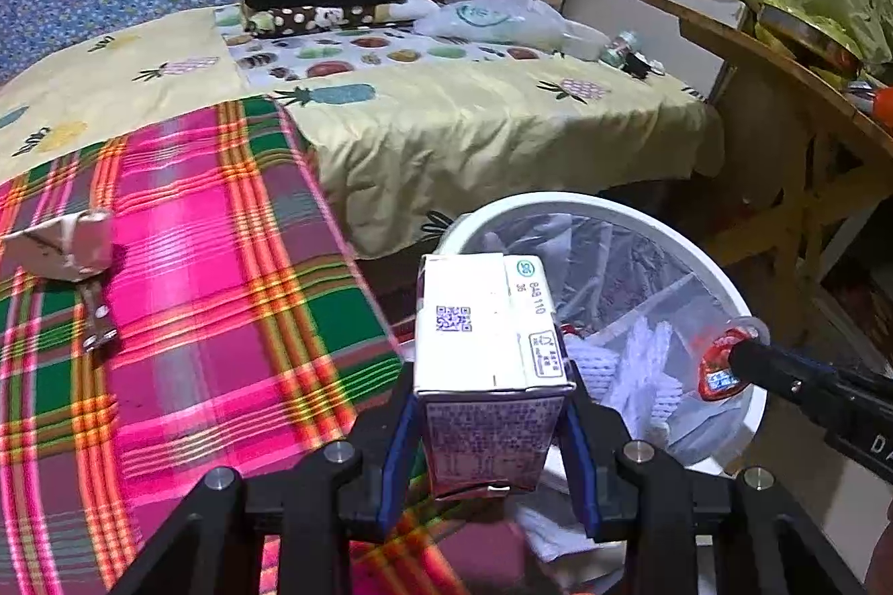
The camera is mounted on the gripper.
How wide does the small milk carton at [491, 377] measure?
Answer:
3.6 cm wide.
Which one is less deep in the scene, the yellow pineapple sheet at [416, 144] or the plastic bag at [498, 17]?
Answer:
It looks like the yellow pineapple sheet is nearer.
